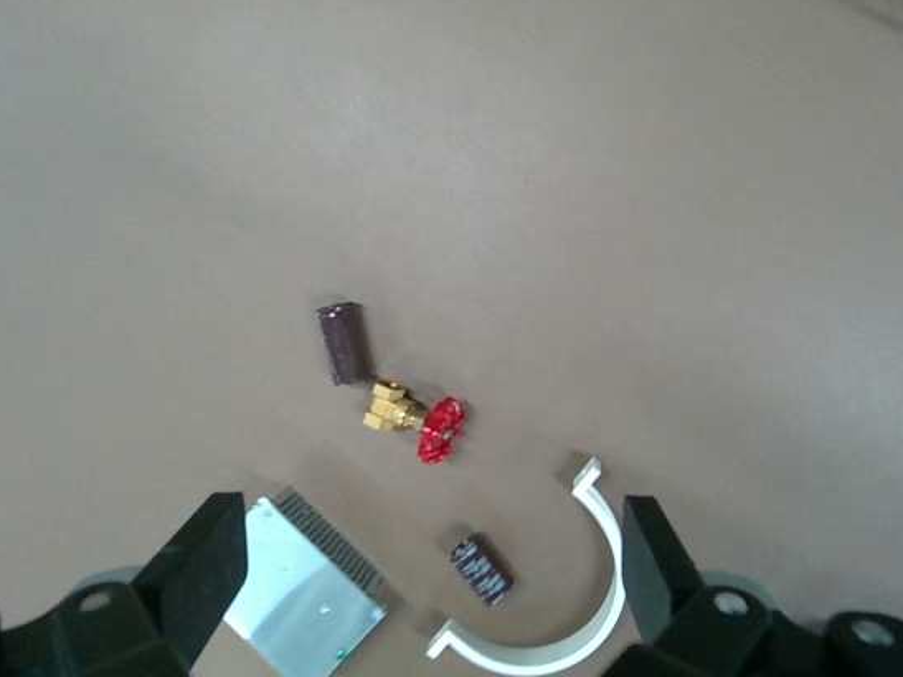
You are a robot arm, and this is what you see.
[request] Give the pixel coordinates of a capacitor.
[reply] (342,342)
